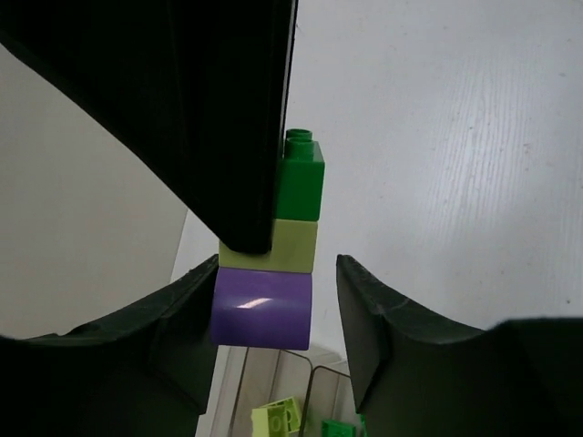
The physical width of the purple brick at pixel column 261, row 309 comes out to 31 mm.
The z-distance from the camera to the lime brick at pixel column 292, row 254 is 116 mm.
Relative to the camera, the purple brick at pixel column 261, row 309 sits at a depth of 111 mm.
